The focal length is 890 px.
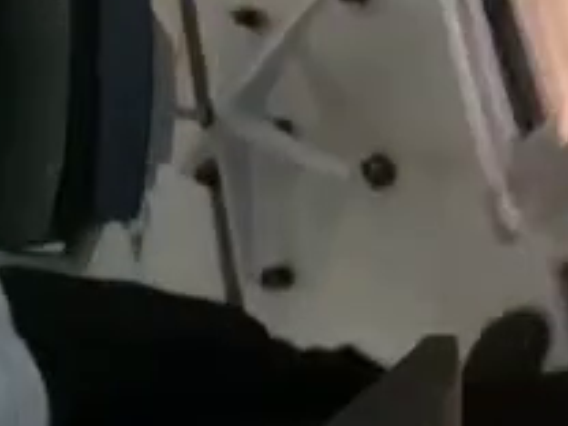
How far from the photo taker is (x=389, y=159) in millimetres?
1671

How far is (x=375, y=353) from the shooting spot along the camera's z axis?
1.667m

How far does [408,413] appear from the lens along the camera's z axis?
0.081 m

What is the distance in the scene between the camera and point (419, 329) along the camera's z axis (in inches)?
62.25

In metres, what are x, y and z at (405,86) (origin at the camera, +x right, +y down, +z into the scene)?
(0.230, -0.236, 1.649)

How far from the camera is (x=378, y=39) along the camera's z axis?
1716 mm

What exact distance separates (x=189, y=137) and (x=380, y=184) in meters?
0.701

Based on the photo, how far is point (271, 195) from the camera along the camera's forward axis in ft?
6.463

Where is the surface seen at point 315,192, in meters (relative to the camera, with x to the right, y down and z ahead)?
(0.072, -0.041, 1.845)

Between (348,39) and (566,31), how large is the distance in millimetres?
1462

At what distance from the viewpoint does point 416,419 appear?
0.080 meters

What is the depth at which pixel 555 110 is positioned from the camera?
14.20 inches

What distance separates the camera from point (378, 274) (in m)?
1.673

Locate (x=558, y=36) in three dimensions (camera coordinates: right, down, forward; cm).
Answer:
(11.5, -7.4, 36.1)
